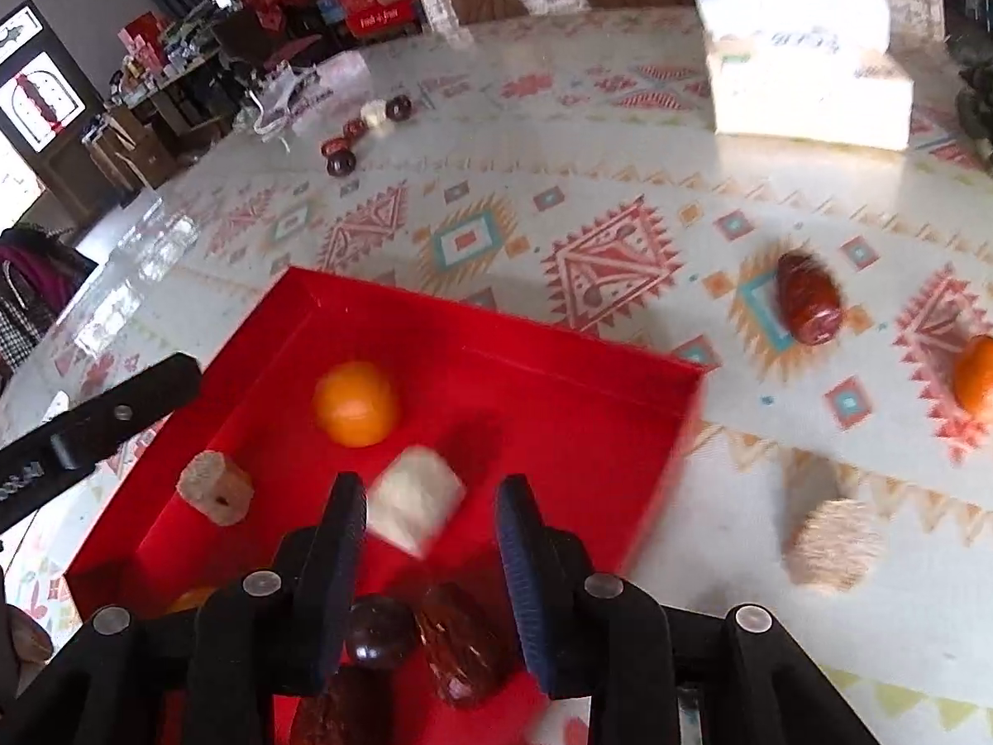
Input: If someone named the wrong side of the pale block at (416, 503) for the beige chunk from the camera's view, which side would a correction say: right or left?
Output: Right.
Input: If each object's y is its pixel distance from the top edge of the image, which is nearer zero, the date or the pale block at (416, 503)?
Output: The date.
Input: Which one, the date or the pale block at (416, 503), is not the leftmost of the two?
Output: The date.
